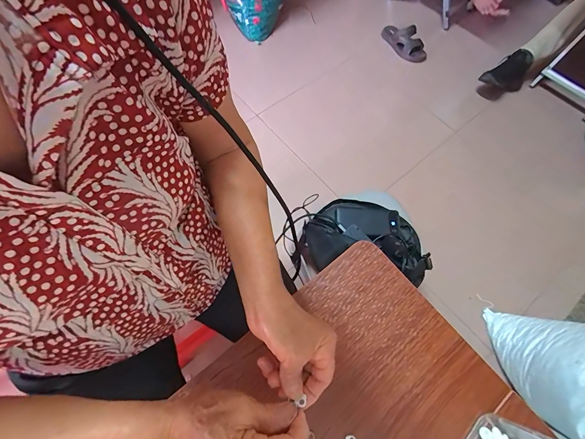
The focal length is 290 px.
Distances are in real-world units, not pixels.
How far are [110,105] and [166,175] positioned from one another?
72mm

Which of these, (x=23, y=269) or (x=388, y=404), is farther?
(x=388, y=404)

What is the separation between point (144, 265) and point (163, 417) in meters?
0.132

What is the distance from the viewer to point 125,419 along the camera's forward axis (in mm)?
247

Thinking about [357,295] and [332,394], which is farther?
[357,295]

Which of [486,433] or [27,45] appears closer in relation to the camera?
[27,45]

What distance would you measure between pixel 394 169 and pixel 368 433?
201.2 centimetres

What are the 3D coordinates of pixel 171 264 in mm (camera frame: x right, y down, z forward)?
(-126, 47, 301)

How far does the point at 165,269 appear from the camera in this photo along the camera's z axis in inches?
11.80

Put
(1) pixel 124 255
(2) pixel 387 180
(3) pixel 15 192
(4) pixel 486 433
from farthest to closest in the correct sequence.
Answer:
(2) pixel 387 180
(4) pixel 486 433
(1) pixel 124 255
(3) pixel 15 192

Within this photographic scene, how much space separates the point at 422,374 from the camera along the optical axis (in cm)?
41.0

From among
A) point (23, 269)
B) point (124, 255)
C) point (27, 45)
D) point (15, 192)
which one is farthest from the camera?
point (124, 255)

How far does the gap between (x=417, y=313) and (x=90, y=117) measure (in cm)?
45.9

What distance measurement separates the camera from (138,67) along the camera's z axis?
196mm

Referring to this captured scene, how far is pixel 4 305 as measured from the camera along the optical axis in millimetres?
187

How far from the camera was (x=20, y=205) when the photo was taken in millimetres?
167

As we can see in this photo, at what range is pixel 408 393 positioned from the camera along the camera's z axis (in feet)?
1.304

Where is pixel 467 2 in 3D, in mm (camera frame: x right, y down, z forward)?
(909, -1126, 1505)

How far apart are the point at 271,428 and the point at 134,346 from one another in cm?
18.5

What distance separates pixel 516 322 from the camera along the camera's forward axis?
884 mm

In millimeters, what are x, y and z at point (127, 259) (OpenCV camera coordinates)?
(-144, 35, 253)

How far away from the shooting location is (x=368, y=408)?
15.21 inches

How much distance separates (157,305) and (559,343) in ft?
3.146
